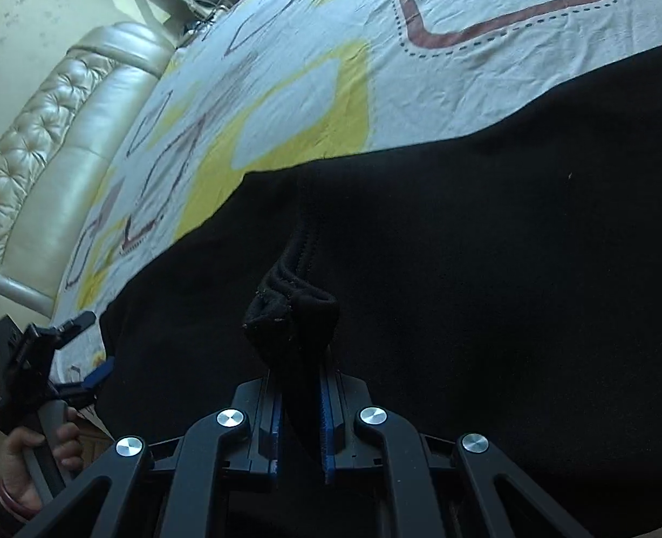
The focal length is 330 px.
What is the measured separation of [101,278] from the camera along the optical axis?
1.768 ft

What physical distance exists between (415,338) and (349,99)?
0.192 meters

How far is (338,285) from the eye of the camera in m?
0.157

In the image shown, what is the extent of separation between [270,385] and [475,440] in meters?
0.060

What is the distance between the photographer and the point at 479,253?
0.406 feet

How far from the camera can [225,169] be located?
0.320 m

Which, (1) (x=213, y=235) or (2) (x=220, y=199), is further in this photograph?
(2) (x=220, y=199)

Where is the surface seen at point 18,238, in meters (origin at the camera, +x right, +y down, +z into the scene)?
(-1.027, -0.106, 0.725)

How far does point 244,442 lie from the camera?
0.072 metres

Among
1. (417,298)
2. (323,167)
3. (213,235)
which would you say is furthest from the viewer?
(213,235)

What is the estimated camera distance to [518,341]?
10.4 cm

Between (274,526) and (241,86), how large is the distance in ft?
1.636

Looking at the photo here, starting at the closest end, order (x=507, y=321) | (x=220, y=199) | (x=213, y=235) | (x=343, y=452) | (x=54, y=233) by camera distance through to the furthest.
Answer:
(x=343, y=452)
(x=507, y=321)
(x=213, y=235)
(x=220, y=199)
(x=54, y=233)

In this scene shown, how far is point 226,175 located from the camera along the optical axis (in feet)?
1.022

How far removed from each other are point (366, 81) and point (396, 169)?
0.115 meters

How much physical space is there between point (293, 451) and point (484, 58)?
257mm

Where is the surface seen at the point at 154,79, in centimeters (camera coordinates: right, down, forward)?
(-82.3, -91.9, 123.1)

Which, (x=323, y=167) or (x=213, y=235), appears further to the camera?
(x=213, y=235)

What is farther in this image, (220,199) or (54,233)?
(54,233)

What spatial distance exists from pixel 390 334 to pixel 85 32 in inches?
88.55

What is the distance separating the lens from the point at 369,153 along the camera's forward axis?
7.24 inches

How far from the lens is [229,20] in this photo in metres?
0.937

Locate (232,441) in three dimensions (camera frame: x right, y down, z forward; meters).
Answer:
(-0.023, 0.042, 0.070)
